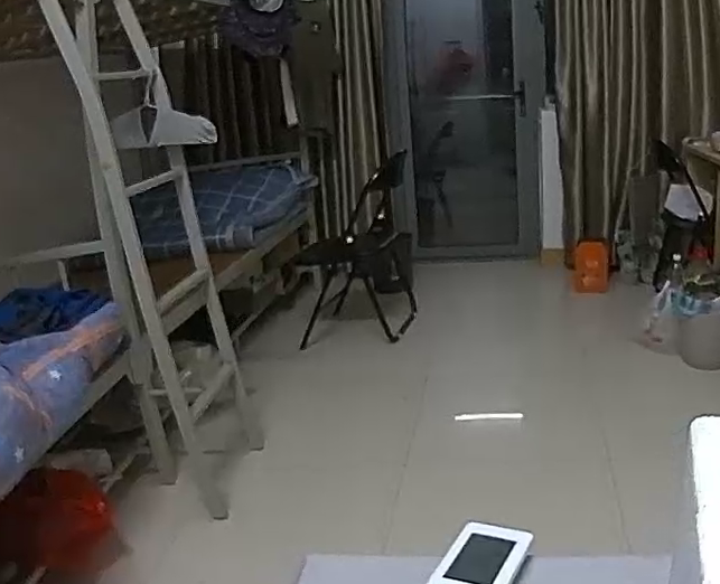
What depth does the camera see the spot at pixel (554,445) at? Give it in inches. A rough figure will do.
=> 77 inches.
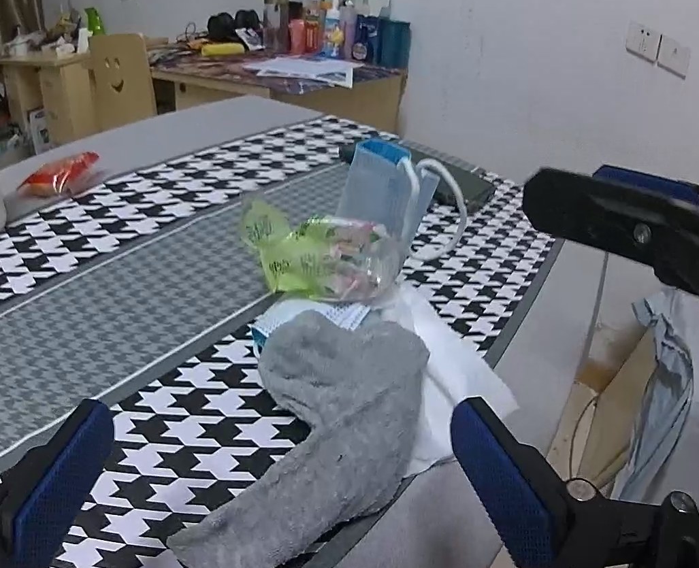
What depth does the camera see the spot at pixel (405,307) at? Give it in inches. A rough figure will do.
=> 9 inches.
